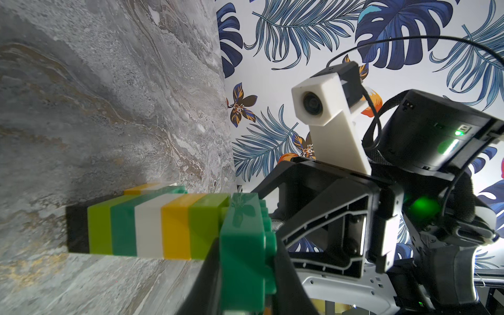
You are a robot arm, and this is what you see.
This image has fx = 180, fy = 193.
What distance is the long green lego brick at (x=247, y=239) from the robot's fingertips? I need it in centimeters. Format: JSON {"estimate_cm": 3}
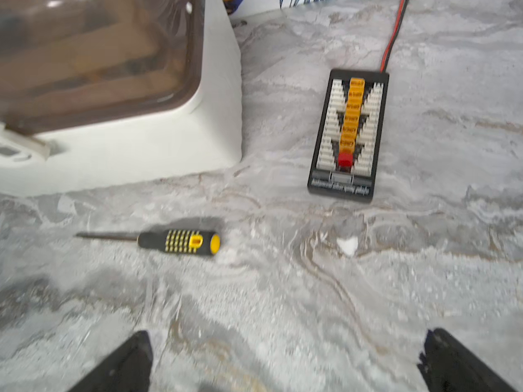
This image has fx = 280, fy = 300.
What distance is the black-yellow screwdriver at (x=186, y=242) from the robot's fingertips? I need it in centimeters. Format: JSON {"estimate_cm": 22}
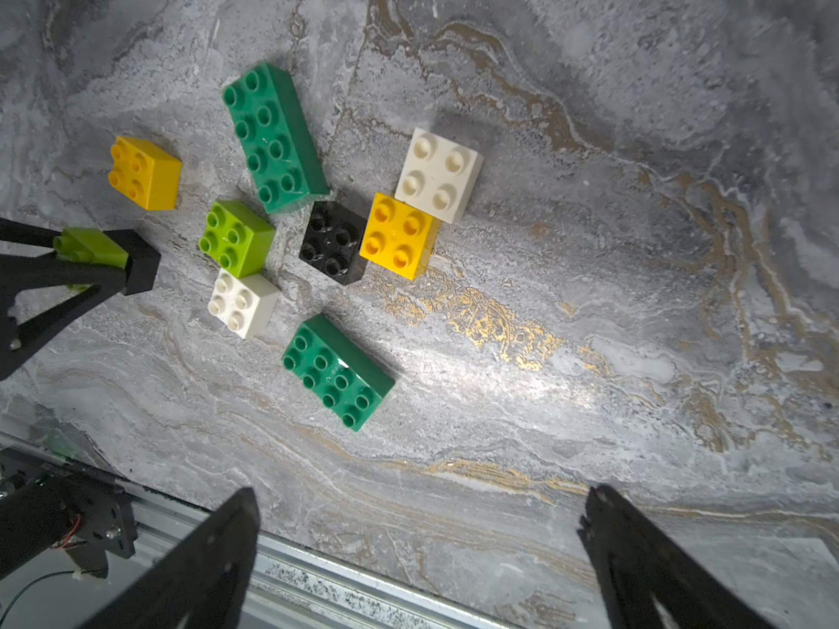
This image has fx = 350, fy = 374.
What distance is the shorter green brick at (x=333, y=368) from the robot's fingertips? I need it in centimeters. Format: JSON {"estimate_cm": 13}
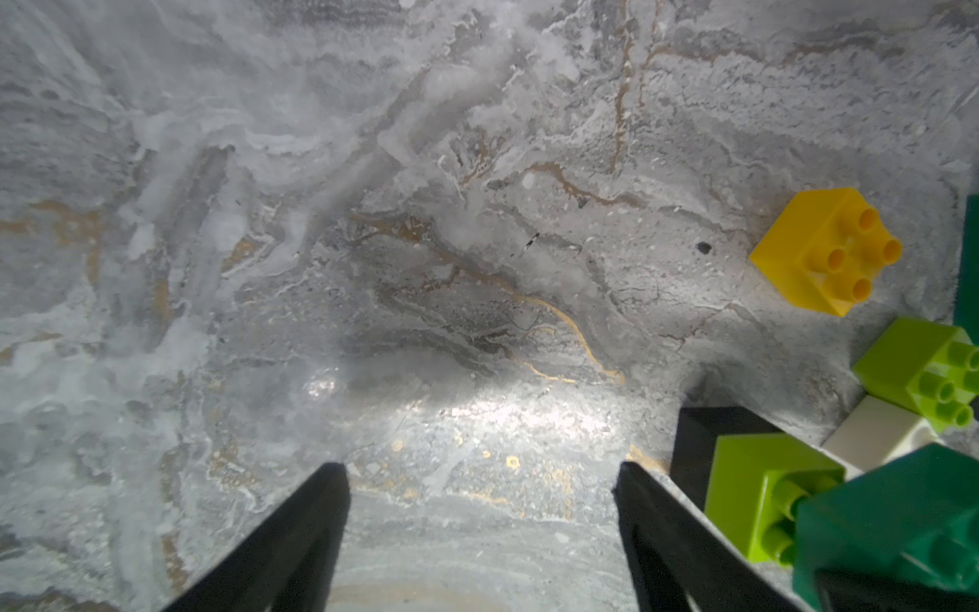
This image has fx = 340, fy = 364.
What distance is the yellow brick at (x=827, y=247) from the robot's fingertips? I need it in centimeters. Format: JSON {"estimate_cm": 14}
